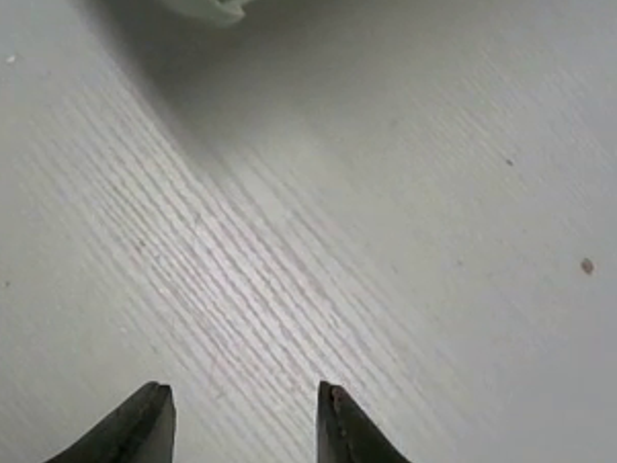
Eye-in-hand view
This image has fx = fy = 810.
* **nearest to cam (pixel (136, 412)|pixel (263, 408)):** pixel (136, 412)
* **pixel (611, 283) camera distance:** 13.7 inches
* **real distance pixel (451, 414) to pixel (333, 35):** 6.5 inches
